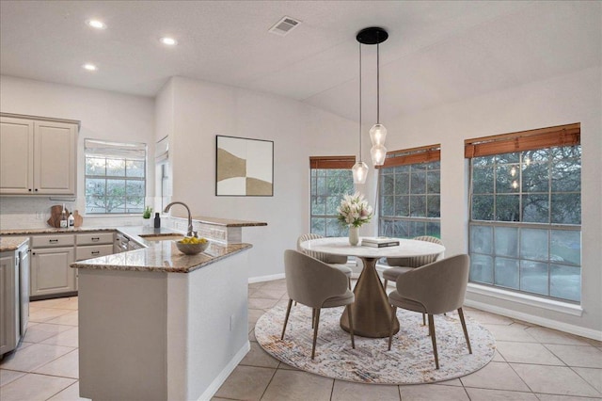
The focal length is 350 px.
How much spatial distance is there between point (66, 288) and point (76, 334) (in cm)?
148

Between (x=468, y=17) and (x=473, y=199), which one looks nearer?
(x=468, y=17)

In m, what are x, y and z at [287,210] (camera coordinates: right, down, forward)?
(-0.21, 0.15, 5.37)

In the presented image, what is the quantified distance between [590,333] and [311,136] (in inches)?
160

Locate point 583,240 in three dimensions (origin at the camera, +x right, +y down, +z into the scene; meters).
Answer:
(2.61, 0.37, 3.23)

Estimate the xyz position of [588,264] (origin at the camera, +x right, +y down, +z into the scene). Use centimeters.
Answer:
(263, 58, 320)

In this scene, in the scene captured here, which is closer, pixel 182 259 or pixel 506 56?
pixel 182 259

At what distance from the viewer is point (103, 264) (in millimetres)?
1975

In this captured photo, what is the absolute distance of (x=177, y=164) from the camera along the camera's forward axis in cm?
444

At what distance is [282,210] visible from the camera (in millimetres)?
5324

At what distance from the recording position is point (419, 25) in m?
3.10

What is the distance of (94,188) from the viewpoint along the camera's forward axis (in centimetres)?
510

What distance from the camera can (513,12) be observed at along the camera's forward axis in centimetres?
286

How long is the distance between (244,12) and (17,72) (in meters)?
3.37

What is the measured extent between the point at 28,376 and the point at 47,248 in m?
2.26

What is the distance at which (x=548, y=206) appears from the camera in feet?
11.8

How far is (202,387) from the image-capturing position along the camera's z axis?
2.07 meters

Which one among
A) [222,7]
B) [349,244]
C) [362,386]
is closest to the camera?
[362,386]

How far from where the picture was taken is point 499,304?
384cm

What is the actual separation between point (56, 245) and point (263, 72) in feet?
10.9

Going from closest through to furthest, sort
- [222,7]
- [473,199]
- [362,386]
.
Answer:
[362,386]
[222,7]
[473,199]

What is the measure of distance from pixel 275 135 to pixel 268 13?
2357 millimetres

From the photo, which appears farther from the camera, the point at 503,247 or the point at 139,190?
the point at 139,190
